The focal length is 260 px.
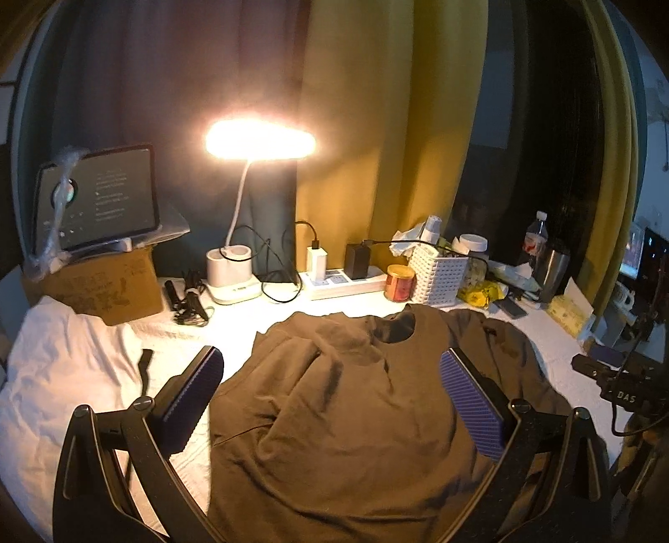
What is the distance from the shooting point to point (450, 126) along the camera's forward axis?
386 millimetres

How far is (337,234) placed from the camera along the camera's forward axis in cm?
51.2

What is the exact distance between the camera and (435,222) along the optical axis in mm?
468

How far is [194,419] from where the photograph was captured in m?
0.074

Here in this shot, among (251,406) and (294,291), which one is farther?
(294,291)

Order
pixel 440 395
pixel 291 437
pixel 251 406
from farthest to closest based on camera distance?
pixel 440 395 > pixel 251 406 > pixel 291 437

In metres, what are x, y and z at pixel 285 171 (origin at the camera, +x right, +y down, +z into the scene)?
(-0.086, -0.189, 0.433)

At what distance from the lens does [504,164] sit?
81.5 cm

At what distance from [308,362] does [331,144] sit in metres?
0.354

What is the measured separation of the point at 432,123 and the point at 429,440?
0.511m

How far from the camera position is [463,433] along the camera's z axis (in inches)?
9.43

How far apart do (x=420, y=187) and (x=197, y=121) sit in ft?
1.423

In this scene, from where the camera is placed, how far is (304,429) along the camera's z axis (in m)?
0.241

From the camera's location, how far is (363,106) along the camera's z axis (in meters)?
0.362

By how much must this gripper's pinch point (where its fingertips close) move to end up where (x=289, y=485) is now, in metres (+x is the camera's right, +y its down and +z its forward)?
(-0.041, 0.165, 0.050)

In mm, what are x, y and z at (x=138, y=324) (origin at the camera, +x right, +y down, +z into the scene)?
(-316, 79, 324)

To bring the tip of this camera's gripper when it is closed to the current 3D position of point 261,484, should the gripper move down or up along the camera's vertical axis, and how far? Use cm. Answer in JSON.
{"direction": "down", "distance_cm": 15.9}

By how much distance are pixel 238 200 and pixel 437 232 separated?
38.3 cm

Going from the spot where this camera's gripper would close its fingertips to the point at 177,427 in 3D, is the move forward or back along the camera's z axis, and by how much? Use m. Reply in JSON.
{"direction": "back", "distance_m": 0.069}

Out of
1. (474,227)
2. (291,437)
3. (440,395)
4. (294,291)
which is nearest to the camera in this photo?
(291,437)

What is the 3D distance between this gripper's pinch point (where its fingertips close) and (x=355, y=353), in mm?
238

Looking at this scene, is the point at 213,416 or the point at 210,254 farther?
the point at 210,254

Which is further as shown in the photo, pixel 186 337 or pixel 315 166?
pixel 315 166

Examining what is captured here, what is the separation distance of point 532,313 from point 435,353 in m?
0.345

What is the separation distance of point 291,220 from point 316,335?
244 mm

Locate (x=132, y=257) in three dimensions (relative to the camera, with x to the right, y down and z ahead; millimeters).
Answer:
(-303, -29, 302)

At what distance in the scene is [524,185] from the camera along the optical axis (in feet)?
2.696
